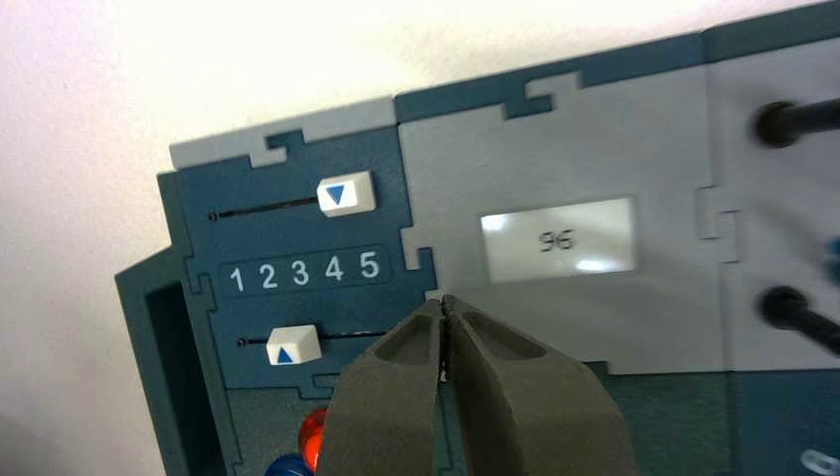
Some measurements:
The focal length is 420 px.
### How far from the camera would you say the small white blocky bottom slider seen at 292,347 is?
15.9 cm

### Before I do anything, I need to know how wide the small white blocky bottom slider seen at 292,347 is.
2.0 cm

